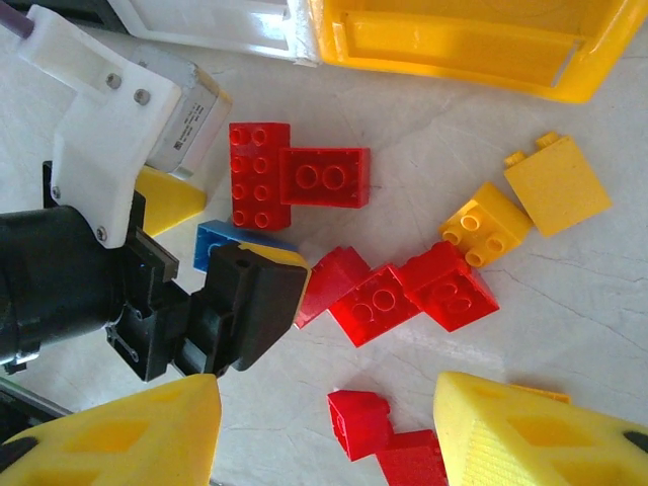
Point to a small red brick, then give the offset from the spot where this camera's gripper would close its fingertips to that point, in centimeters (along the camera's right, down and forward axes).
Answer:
(358,420), offset (2.3, 7.5, 15.5)

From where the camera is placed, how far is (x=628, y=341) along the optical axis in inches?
7.98

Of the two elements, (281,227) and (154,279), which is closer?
(154,279)

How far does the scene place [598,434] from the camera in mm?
62

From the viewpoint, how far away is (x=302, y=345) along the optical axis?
0.28 metres

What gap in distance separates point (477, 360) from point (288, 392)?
0.14 meters

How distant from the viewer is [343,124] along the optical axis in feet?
0.75

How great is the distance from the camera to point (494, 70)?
6.56 inches

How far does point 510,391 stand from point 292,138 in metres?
0.20

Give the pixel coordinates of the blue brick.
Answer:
[218, 243]

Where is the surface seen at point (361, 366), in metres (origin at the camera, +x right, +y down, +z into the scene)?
(0.028, 0.081, 0.264)

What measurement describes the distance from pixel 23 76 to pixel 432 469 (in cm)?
41.5

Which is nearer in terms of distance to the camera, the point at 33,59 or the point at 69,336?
the point at 33,59

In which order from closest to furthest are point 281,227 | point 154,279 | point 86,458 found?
point 86,458, point 154,279, point 281,227

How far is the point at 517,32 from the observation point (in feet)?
0.51

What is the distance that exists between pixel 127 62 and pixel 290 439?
27.3cm

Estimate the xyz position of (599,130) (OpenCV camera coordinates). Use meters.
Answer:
(0.132, -0.054, 0.186)

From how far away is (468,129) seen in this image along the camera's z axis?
20.6 centimetres

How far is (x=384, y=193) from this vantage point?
0.23 meters
